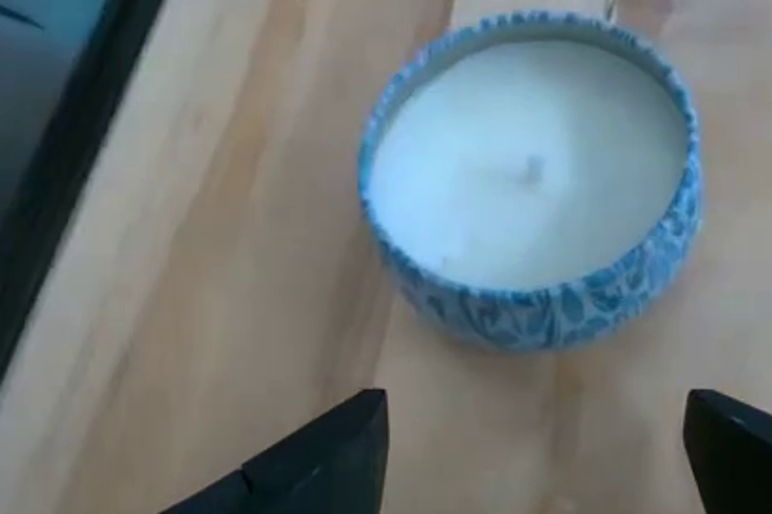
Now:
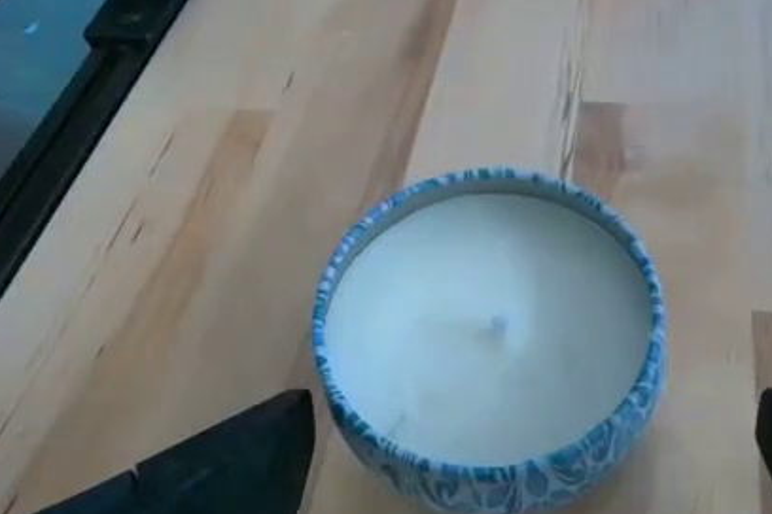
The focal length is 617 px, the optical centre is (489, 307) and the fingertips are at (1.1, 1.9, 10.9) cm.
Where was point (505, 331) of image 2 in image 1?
[542, 171]
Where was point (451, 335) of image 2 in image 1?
[491, 179]
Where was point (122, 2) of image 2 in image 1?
out of view
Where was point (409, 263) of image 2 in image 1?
[450, 113]
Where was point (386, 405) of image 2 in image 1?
[433, 250]
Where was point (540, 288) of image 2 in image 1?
[577, 128]
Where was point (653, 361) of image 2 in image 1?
[687, 187]
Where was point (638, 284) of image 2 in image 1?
[673, 115]
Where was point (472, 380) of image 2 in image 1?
[512, 220]
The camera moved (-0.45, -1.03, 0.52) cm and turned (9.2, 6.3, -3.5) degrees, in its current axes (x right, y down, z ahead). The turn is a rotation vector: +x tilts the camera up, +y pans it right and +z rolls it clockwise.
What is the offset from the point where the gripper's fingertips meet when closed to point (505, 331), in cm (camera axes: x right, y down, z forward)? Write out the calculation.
In image 1: (542, 171)
Lens distortion: small
Corrected for the turn = (542, 171) rotated by (-9.2, -6.3, 3.5) degrees = (479, 274)
Disparity in y = 274 - 331 = -57 px
Pixels from centre = 274 - 307 = -33 px
Depth = (focal length · move down - pixels from centre · move ahead) / disparity = (617 · (-1.03) - (-33) · 0.52) / (-57) = (-635.51 - (-17.16)) / (-57) = -618.35 / (-57) = 10.8 cm
Right of the camera = (x - centre x) · depth / focal length = (505 - 489) · 10.8 / 617 = 0.3 cm
Down from the camera = (y - centre y) · depth / focal length = (331 - 307) · 10.8 / 617 = 0.4 cm
From the fingertips = (right, down, depth) - fingertips = (0.3, 0.4, 10.8) - (1.1, 1.9, 10.9) = (-0.8, -1.5, -0.1) cm
Between the fingers? maybe
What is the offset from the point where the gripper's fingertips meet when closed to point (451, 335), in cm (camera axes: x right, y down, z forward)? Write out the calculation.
In image 1: (491, 179)
Lens distortion: small
Corrected for the turn = (491, 179) rotated by (-9.2, -6.3, 3.5) degrees = (428, 278)
Disparity in y = 278 - 335 = -57 px
Pixels from centre = 278 - 307 = -29 px
Depth = (focal length · move down - pixels from centre · move ahead) / disparity = (617 · (-1.03) - (-29) · 0.52) / (-57) = (-635.51 - (-15.08)) / (-57) = -620.43 / (-57) = 10.9 cm
Right of the camera = (x - centre x) · depth / focal length = (451 - 489) · 10.9 / 617 = -0.7 cm
Down from the camera = (y - centre y) · depth / focal length = (335 - 307) · 10.9 / 617 = 0.5 cm
From the fingertips = (right, down, depth) - fingertips = (-0.7, 0.5, 10.9) - (1.1, 1.9, 10.9) = (-1.8, -1.4, 0.0) cm
Between the fingers? maybe
